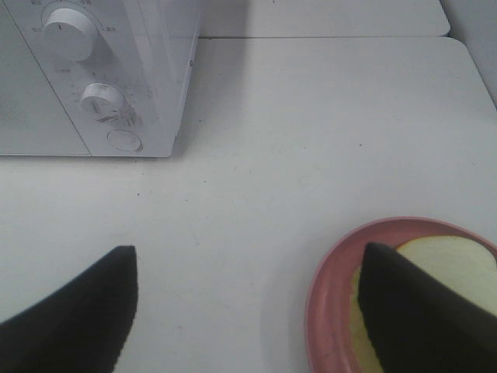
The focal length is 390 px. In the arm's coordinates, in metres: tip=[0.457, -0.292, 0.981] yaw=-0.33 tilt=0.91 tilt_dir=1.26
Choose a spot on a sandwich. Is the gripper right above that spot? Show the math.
Sandwich: at (457, 262)
Going straight down, the gripper lands at: (250, 359)
Gap right in the image ≈ 0.173 m
Gap up in the image ≈ 0.068 m
Image right, in the arm's axes = (cos(yaw), sin(yaw)) = (cos(-0.33), sin(-0.33)) = (0.946, -0.324)
Image up, in the arm's axes = (-sin(yaw), cos(yaw)) = (0.324, 0.946)
Move = gap right × image right + gap up × image up = 0.173 × (0.946, -0.324) + 0.068 × (0.324, 0.946) = (0.186, 0.008) m
Target = tip + move = (0.457, -0.292) + (0.186, 0.008) = (0.643, -0.284) m
Distance to move = √(0.186² + 0.008²) = 0.186 m
Lined up (within 0.02 m)? 0.186 ≥ 0.02, so no
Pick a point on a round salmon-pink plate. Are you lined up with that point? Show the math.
Round salmon-pink plate: at (326, 298)
Going straight down, the gripper lands at: (250, 359)
Gap right in the image ≈ 0.068 m
Gap up in the image ≈ 0.048 m
Image right, in the arm's axes = (cos(yaw), sin(yaw)) = (cos(-0.33), sin(-0.33)) = (0.946, -0.324)
Image up, in the arm's axes = (-sin(yaw), cos(yaw)) = (0.324, 0.946)
Move = gap right × image right + gap up × image up = 0.068 × (0.946, -0.324) + 0.048 × (0.324, 0.946) = (0.080, 0.023) m
Target = tip + move = (0.457, -0.292) + (0.080, 0.023) = (0.537, -0.269) m
Distance to move = √(0.080² + 0.023²) = 0.083 m
Lined up (within 0.02 m)? 0.083 ≥ 0.02, so no
